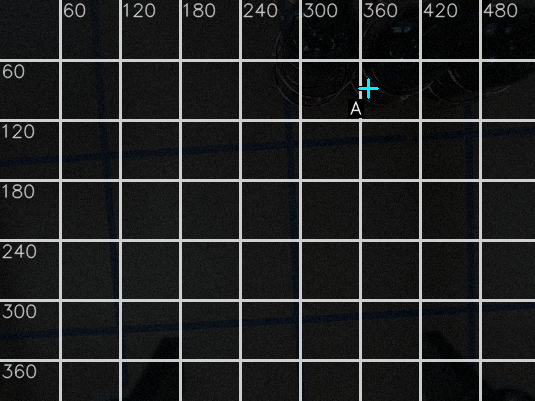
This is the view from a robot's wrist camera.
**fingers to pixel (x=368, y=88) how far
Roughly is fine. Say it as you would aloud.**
thirty-four centimetres

